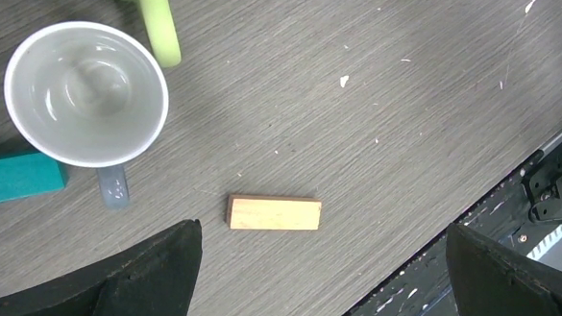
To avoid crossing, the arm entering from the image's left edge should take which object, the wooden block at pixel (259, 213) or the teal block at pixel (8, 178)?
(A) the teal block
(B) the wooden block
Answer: A
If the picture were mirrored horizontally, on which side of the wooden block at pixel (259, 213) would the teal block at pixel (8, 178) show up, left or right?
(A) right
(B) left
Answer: A
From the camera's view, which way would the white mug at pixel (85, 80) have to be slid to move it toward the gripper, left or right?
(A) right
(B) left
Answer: A
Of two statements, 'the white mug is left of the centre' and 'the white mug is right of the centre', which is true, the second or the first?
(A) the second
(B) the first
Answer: B
